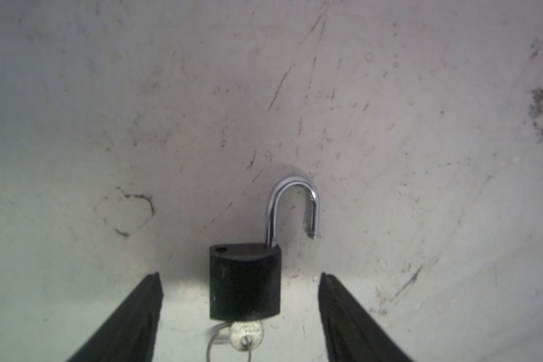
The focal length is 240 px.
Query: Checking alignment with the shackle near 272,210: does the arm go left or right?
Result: right
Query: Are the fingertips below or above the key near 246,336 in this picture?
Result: above
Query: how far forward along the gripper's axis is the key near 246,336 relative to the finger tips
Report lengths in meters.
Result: roughly 0.006 meters
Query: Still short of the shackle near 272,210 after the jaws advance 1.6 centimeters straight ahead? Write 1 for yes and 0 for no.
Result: 1
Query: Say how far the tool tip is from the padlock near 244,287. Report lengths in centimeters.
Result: roughly 0.2 centimeters
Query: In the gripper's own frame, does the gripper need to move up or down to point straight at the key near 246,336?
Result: down
